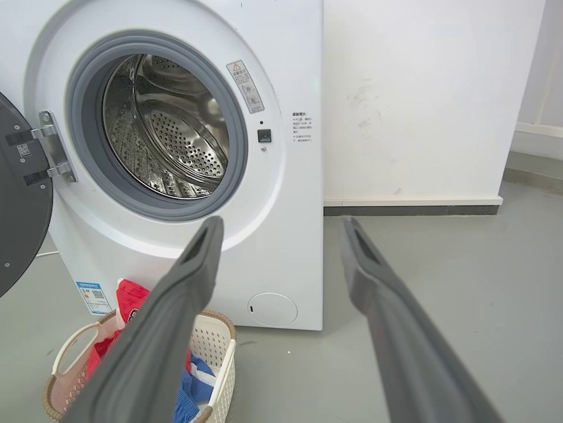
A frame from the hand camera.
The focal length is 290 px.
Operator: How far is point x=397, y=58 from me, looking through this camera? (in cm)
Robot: approx. 90.9 centimeters
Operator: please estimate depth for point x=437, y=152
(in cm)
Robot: approx. 103.6 centimeters
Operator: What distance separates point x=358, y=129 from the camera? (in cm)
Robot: approx. 103.5 centimeters
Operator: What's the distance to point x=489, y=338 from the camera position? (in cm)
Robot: approx. 66.6 centimeters
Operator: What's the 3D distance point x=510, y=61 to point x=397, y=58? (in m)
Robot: approx. 0.334 meters
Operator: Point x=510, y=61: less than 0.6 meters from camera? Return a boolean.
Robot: false
